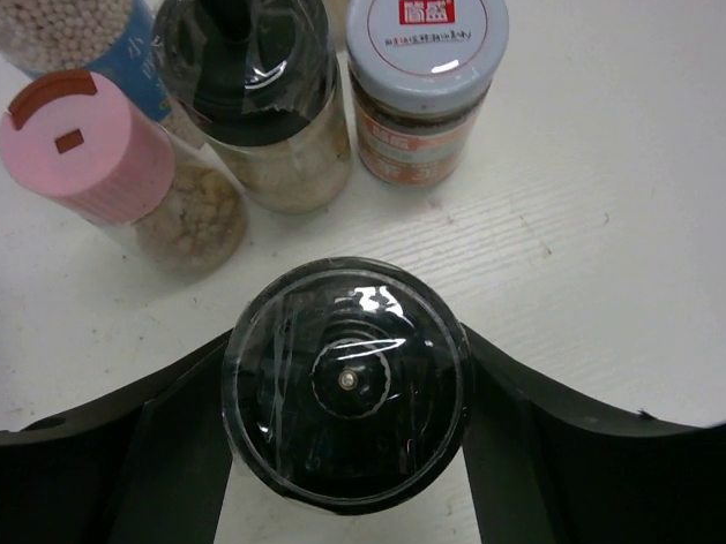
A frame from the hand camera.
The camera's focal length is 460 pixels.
In terms of distance to the camera, which is greater: pixel (314, 521) or pixel (413, 27)? Use a full sentence.
Ranking pixel (314, 521) and pixel (413, 27) by depth, the farther comes out as pixel (314, 521).
In terms of distance to the camera, which is greater: pixel (621, 350) or pixel (389, 51)? Use a full sentence.
Ranking pixel (621, 350) and pixel (389, 51) by depth, the farther comes out as pixel (621, 350).
In terms of distance to the camera, which is greater: pixel (434, 54) or pixel (240, 295)? Use a full sentence.
Ranking pixel (434, 54) and pixel (240, 295) by depth, the farther comes out as pixel (240, 295).
Tell me how far it is between pixel (72, 23) and pixel (389, 51). Report lengths in centimetres. Use a full sentence.
Pixel (389, 51) lies at a distance from pixel (72, 23) of about 11.3 centimeters.
What's the camera's distance to pixel (72, 23) in centimetres? Use a full sentence.
The image puts pixel (72, 23) at a depth of 16.0 centimeters.
What is the direct line distance between pixel (240, 295) and pixel (621, 350) in centimetres? Use a full sentence.
As the crow flies, pixel (240, 295) to pixel (621, 350) is 20.5 centimeters.
